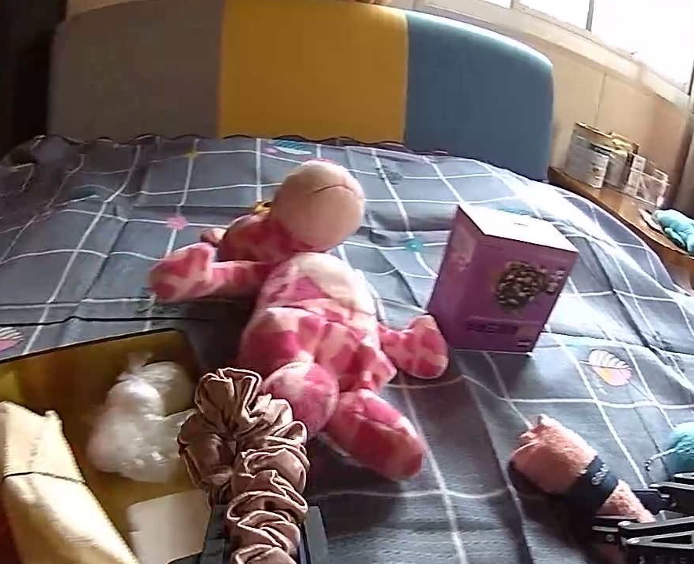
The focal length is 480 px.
the spot at [118, 32] z-depth = 84.1 centimetres
the spot at [330, 186] to the spot at [390, 142] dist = 66.0 centimetres
camera range to the spot at [330, 186] = 36.8 centimetres
farther item, the spot at [549, 196] vs the spot at [390, 142] = the spot at [390, 142]
the spot at [433, 371] vs the spot at [583, 558] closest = the spot at [583, 558]
lens-to-spot at [314, 540] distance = 9.1 centimetres
est. distance the spot at [433, 371] to the spot at [314, 540] = 28.1 centimetres
